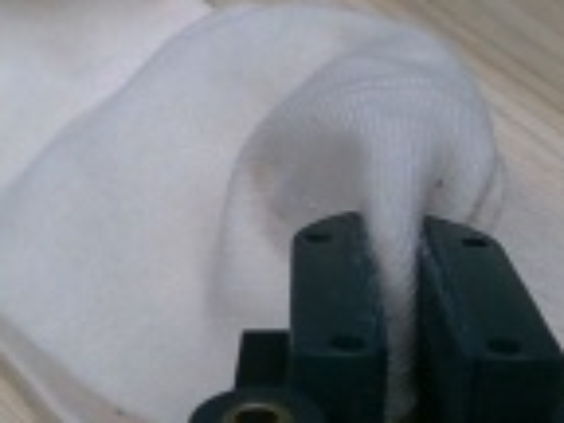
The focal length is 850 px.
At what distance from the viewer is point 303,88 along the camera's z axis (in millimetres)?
121

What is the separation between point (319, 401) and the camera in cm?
7.3

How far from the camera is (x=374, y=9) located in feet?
0.599

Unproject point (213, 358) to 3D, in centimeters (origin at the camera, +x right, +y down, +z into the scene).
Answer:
(-0.9, 1.9, 11.1)

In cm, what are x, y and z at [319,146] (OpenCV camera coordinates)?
(0.5, -0.8, 11.2)

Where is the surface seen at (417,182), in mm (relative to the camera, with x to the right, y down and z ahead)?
(17, -3, 104)

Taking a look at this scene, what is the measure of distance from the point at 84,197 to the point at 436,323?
0.078 m

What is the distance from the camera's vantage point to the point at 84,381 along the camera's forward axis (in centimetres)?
12.0

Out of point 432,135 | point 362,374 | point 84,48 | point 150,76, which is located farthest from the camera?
point 84,48

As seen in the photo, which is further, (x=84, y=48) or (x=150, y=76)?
(x=84, y=48)

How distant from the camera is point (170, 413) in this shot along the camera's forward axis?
109mm

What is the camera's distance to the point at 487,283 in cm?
8.5

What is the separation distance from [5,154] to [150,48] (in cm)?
3.6

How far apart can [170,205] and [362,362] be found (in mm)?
66

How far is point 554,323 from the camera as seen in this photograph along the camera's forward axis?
5.37 inches

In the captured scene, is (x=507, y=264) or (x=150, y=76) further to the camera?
(x=150, y=76)

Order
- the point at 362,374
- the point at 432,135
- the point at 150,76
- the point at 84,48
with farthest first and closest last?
the point at 84,48 → the point at 150,76 → the point at 432,135 → the point at 362,374

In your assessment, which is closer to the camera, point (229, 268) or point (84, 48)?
point (229, 268)

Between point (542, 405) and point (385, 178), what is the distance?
0.039 m

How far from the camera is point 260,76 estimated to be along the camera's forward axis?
0.135 m

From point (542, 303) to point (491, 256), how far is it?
53 mm

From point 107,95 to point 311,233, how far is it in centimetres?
8.6

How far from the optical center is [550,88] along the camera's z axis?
0.538 feet
